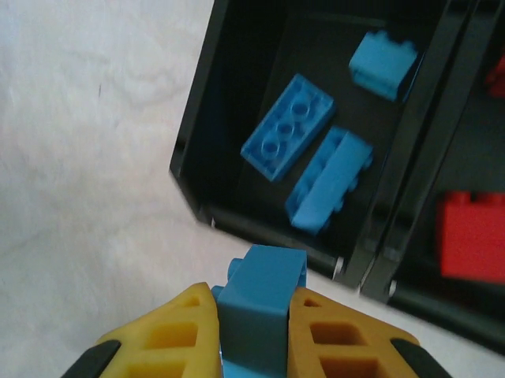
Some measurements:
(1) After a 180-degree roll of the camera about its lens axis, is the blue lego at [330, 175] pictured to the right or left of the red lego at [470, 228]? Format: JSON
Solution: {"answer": "right"}
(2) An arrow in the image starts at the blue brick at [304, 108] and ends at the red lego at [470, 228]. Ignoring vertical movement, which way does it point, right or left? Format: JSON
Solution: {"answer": "right"}
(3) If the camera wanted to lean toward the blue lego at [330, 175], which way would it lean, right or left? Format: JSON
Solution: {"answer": "right"}
